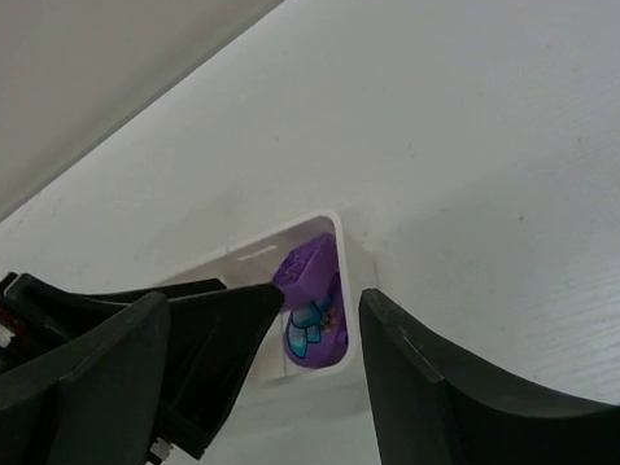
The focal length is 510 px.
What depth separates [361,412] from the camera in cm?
31.5

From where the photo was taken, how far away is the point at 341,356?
11.99 inches

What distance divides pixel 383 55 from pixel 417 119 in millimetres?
77

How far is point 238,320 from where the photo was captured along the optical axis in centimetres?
23.3

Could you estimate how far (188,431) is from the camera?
0.658 ft

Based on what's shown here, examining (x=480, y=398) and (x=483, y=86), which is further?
(x=483, y=86)

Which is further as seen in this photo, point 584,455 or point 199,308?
point 199,308

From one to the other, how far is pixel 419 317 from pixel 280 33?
0.325 meters

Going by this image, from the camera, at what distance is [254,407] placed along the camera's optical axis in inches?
14.22

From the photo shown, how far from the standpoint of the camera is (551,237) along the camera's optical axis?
0.289 metres

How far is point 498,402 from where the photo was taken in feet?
0.228

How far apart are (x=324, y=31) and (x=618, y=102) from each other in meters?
0.257

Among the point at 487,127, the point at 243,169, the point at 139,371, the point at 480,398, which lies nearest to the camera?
the point at 480,398

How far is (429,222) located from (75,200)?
0.478 m

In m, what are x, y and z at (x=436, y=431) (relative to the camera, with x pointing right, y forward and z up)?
(0.019, 0.077, -0.030)

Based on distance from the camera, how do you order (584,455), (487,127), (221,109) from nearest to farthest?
(584,455) < (487,127) < (221,109)

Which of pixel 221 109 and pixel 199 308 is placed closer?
pixel 199 308

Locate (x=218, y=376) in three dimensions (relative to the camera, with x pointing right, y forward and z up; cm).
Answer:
(-4.0, 22.3, -6.3)

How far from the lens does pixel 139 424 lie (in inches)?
4.57

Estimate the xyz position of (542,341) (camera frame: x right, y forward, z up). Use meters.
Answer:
(0.121, 0.273, -0.057)

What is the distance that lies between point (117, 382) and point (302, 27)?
1.463 feet

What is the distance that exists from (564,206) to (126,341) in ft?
0.852

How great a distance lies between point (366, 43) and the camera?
428 mm
